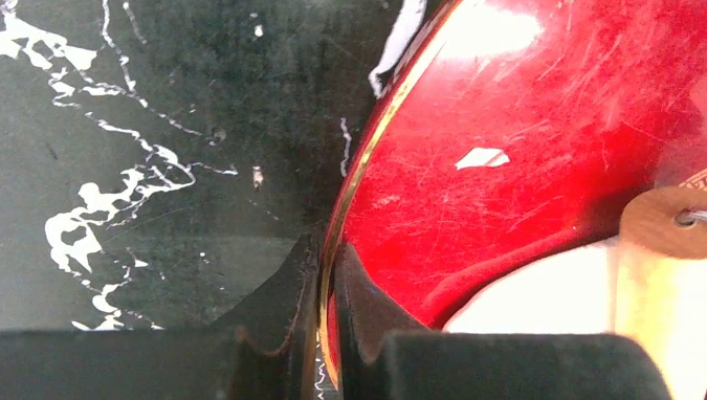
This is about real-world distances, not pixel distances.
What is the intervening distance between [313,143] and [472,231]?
6.4cm

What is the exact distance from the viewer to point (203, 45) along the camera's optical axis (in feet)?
0.356

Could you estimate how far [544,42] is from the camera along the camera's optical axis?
11.9cm

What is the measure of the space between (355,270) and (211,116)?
5.7 centimetres

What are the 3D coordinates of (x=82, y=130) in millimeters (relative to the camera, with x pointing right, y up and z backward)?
(-74, 19, -119)

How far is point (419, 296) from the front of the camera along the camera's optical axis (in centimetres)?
17.3

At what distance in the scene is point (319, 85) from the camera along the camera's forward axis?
0.119 metres

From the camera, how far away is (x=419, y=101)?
12.3 cm

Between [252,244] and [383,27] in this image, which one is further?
[252,244]

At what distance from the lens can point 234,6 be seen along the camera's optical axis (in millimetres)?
104

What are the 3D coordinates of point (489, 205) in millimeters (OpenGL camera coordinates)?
(44, -2, -150)

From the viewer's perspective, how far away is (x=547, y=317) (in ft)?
0.595

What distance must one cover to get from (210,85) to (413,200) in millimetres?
69

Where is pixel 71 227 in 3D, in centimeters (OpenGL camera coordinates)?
(-9.1, -0.9, -14.0)

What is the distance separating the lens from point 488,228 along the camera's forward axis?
157mm

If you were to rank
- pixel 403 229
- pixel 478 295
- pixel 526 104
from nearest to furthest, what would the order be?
pixel 526 104 → pixel 403 229 → pixel 478 295

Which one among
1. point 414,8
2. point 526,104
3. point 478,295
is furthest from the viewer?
point 478,295

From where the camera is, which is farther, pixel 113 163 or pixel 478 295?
pixel 478 295

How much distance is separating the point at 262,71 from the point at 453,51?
49 mm

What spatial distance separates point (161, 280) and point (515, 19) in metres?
0.141

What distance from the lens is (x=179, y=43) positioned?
0.353 ft

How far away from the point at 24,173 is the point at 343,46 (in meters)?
0.098
